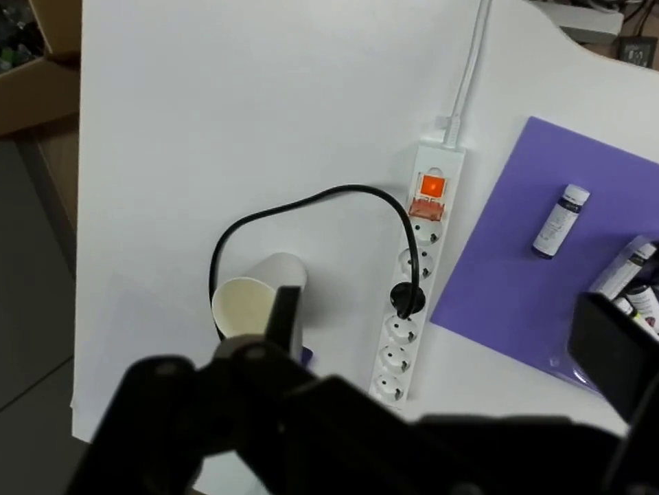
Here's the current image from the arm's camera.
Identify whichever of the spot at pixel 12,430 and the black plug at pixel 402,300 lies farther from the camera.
the spot at pixel 12,430
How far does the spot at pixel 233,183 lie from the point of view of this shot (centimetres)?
about 61.6cm
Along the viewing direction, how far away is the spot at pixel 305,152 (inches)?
about 22.7in
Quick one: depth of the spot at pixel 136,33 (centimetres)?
about 58.5cm
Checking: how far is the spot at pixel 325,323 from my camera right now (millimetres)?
about 651mm
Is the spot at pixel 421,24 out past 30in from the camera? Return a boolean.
false
